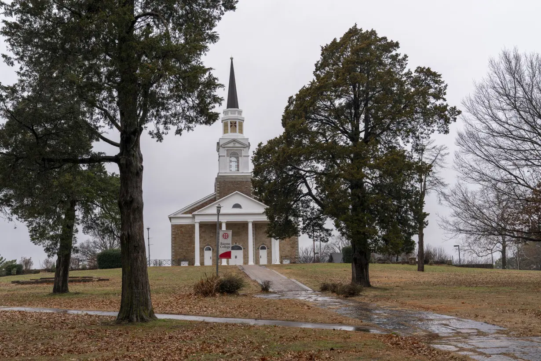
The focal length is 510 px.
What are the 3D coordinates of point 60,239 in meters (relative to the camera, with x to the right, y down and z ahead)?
(-8.92, 2.50, 21.84)

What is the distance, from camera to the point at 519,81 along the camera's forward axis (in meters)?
24.1

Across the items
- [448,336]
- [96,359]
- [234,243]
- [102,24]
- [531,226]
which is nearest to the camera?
[96,359]

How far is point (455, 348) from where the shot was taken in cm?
862

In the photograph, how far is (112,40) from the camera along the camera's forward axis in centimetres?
1191

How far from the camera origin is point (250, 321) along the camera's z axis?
12711 millimetres

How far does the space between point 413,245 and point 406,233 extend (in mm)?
600

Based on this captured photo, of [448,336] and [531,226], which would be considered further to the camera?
[531,226]

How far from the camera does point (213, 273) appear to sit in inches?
890

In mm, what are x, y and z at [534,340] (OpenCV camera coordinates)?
(4718, 2864, 9172)

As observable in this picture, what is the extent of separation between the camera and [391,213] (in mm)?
22047

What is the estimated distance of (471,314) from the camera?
1340 centimetres

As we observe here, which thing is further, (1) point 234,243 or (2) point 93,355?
(1) point 234,243

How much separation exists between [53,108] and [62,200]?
954 centimetres

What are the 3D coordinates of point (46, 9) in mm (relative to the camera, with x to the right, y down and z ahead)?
(-5370, -4095, 12305)

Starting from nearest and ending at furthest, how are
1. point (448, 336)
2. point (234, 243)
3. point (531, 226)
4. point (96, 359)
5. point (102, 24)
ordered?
1. point (96, 359)
2. point (448, 336)
3. point (102, 24)
4. point (531, 226)
5. point (234, 243)

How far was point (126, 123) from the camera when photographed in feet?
41.8

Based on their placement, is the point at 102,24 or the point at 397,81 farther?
the point at 397,81

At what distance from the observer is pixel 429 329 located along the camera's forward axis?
1085 cm

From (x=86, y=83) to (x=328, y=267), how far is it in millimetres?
30677

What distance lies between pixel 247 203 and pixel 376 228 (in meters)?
30.6

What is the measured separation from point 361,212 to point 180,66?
11.9m

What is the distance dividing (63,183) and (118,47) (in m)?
8.92
